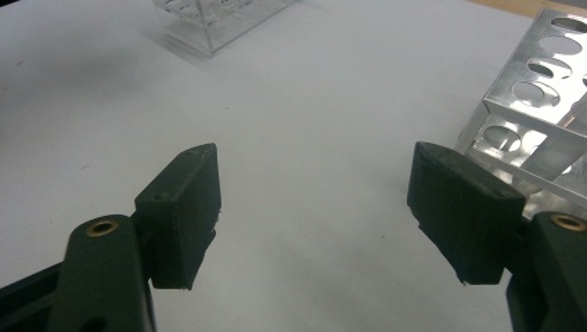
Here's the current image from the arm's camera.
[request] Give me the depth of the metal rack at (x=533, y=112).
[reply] 13.0 cm
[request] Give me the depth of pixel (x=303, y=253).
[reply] 17.2 cm
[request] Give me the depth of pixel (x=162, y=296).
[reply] 16.1 cm
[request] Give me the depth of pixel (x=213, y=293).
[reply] 16.0 cm
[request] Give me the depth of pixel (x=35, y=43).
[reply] 32.3 cm
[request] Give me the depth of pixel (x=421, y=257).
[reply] 16.7 cm
